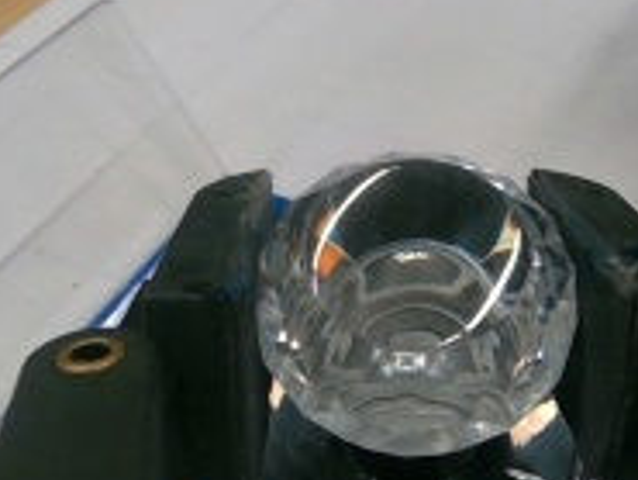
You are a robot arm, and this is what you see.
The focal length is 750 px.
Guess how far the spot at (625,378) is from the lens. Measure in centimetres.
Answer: Around 8.0cm.
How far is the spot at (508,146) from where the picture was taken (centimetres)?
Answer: 33.3cm from the camera.
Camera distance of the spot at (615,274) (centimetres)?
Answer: It's roughly 8.1cm from the lens.
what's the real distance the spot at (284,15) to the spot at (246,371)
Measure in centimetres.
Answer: My estimate is 38.1cm.
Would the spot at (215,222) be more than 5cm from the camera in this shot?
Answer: yes
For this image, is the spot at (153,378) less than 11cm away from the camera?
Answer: yes
